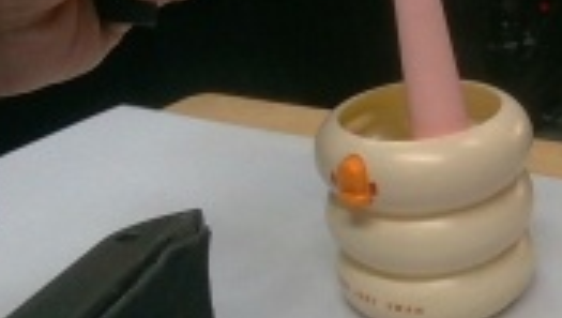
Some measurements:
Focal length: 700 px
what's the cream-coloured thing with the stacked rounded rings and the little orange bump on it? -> it's a cup-like container.
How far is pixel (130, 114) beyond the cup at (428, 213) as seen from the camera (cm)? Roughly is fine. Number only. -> 42
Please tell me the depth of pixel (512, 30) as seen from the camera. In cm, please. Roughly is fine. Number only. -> 193
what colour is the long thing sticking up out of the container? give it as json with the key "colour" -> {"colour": "pink"}
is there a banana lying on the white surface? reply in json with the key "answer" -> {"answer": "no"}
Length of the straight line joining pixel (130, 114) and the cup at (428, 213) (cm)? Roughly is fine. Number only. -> 47
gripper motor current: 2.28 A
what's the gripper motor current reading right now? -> 2.28 A
